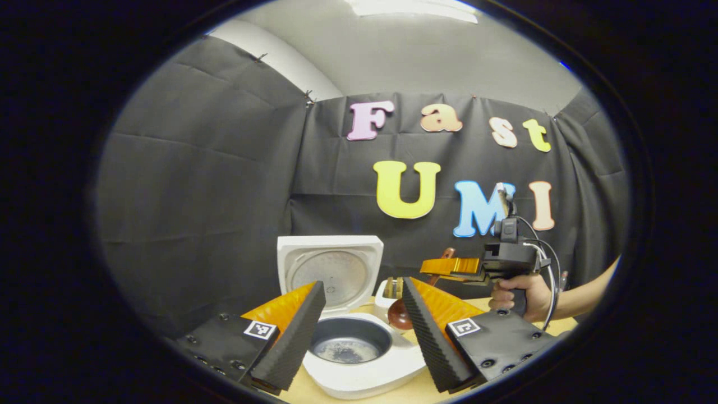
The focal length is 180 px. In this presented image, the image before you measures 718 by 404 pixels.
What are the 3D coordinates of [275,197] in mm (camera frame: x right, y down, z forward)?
(-468, -37, 917)

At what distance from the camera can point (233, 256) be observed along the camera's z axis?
64.4cm

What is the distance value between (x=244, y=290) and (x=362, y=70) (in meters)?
2.748

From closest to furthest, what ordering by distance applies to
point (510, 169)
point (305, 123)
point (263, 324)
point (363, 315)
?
point (263, 324)
point (363, 315)
point (510, 169)
point (305, 123)

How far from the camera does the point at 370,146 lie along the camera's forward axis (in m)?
0.988

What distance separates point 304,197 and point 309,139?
0.453 m

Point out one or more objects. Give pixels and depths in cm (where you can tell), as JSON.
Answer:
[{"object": "white rice cooker", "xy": [359, 373]}, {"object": "white box", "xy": [387, 292], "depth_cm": 56.2}, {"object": "brown wooden spoon", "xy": [399, 317]}]

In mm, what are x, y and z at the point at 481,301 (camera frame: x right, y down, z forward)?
(615, 562, 619)

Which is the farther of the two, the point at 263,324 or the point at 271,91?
the point at 271,91

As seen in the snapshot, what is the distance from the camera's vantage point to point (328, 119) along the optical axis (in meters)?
1.094

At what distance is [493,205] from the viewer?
74.1 cm

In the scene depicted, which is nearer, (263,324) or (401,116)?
(263,324)

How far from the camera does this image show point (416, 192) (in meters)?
0.887

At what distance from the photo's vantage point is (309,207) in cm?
102.8

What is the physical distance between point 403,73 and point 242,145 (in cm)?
217.0

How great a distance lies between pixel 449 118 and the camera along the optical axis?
0.874 metres

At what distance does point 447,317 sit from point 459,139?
104.2cm

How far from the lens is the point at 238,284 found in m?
0.630
